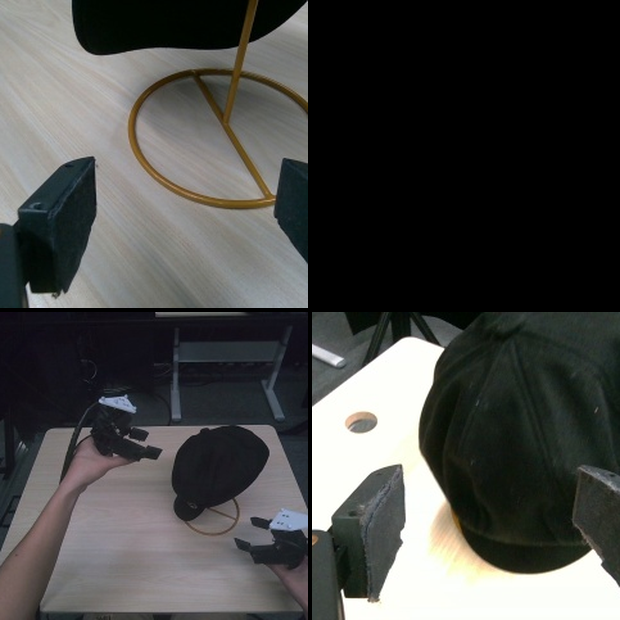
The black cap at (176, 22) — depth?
185 millimetres
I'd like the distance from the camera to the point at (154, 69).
288 millimetres
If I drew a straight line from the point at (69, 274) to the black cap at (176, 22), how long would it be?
167 millimetres
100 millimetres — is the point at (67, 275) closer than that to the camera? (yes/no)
yes
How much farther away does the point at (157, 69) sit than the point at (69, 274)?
210 millimetres
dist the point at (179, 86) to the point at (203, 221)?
141 millimetres
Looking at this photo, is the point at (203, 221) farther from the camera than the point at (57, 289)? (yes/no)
yes
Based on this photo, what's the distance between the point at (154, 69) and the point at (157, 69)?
3 millimetres
